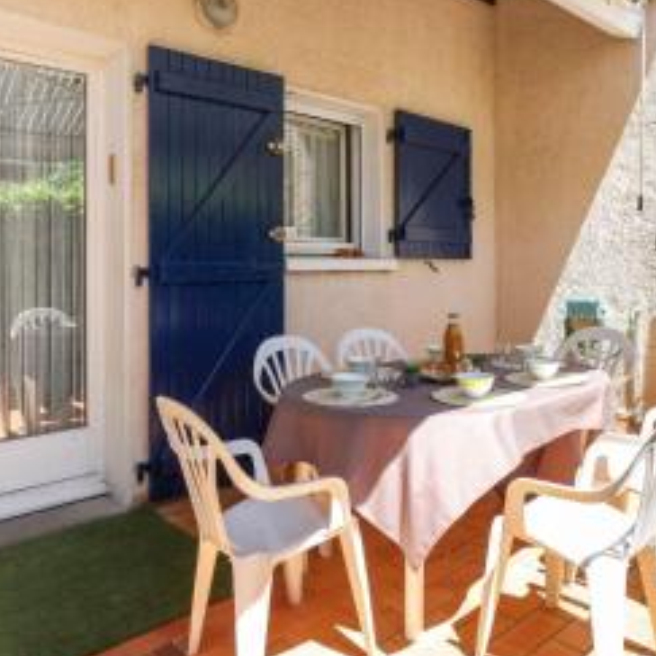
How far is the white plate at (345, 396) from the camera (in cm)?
282.2
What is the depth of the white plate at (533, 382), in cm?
326.0
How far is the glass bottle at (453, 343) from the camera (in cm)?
329.1
